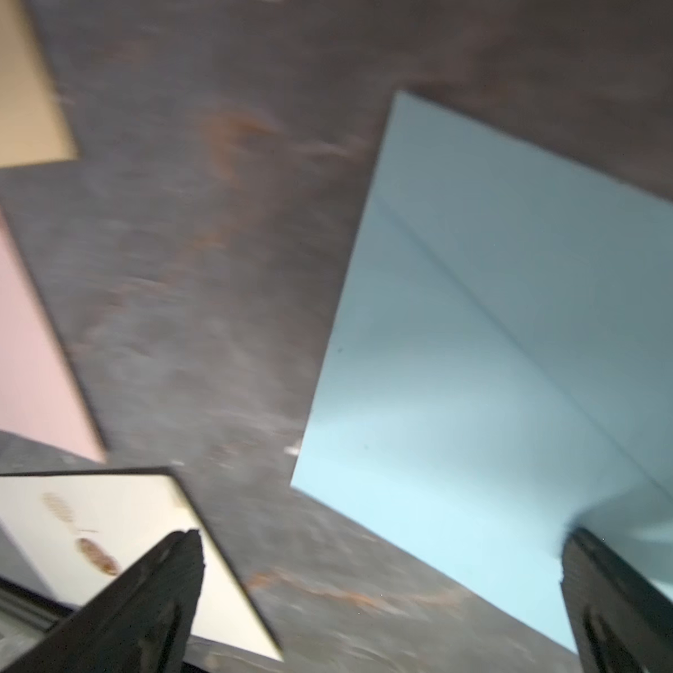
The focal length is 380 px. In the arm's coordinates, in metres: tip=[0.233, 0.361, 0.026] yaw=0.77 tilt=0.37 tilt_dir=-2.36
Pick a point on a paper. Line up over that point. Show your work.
Paper: at (588, 360)
Where the gripper would land: (407, 493)
Offset right in the image ≈ 0.036 m
Offset up in the image ≈ 0.050 m
Image right, in the arm's axes = (cos(yaw), sin(yaw)) = (cos(0.77), sin(0.77)) = (0.718, 0.696)
Image up, in the arm's axes = (-sin(yaw), cos(yaw)) = (-0.696, 0.718)
Move = offset right × image right + offset up × image up = 0.036 × (0.718, 0.696) + 0.050 × (-0.696, 0.718) = (-0.009, 0.061) m
Target = tip + move = (0.233, 0.361) + (-0.009, 0.061) = (0.224, 0.422) m
Length of the move = √((-0.009)² + 0.061²) = 0.062 m
Already lined up (within 0.02 m)? 0.062 ≥ 0.02, so no
